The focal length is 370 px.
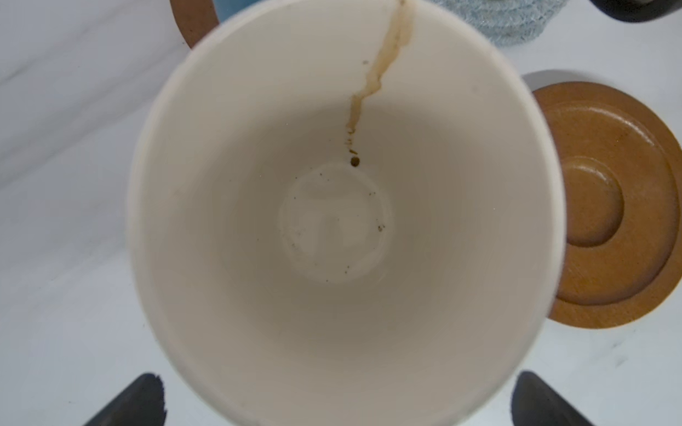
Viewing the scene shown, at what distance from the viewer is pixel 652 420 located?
0.598 feet

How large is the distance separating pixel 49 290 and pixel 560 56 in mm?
271

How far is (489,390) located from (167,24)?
0.197 metres

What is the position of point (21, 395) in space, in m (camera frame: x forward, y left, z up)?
(0.169, 0.143, -0.075)

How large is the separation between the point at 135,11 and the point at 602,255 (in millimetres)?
252

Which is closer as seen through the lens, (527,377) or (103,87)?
(527,377)

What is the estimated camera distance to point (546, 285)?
6.7cm

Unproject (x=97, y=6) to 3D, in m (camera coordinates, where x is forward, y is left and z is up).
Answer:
(0.177, 0.122, 0.097)

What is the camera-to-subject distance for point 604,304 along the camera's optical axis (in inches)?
6.81

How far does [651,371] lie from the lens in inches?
7.21

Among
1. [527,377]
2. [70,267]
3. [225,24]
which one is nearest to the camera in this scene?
[225,24]

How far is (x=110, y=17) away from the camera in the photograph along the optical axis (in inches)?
6.98

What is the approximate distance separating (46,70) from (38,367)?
0.427 ft

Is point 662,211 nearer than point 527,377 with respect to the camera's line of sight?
No

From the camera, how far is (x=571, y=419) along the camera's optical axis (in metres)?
0.079

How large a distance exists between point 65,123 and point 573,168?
0.806ft

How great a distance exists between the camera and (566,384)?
0.181 metres

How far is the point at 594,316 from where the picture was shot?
0.564 ft

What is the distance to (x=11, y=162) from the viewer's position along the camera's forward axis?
172mm

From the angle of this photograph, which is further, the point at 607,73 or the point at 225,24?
the point at 607,73

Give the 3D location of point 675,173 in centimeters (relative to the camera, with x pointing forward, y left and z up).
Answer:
(17.5, -15.9, 1.8)

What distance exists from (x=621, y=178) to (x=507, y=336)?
0.153 metres

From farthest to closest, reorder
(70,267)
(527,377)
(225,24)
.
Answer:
(70,267) > (527,377) > (225,24)
